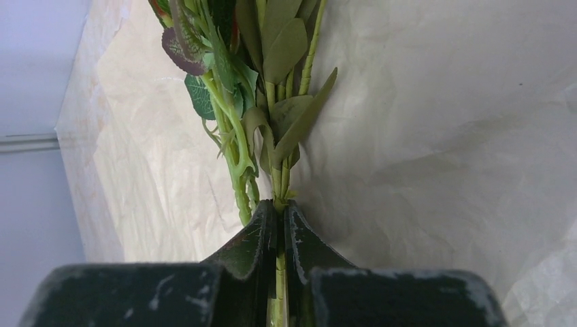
From where the picture was taken, the surface at <269, 91> is about 119 mm away.
Between the surface at <472, 97> and the surface at <225, 28>, the distance is 94 mm.
Measured from the camera, the surface at <472, 97> is 86 mm away.
From the camera's viewpoint, the farther of the surface at <225, 28> and the surface at <2, 95> is the surface at <2, 95>.
The surface at <268, 129> lies at roughly 118 mm from the camera.
The surface at <337, 115> is at a depth of 118 mm.
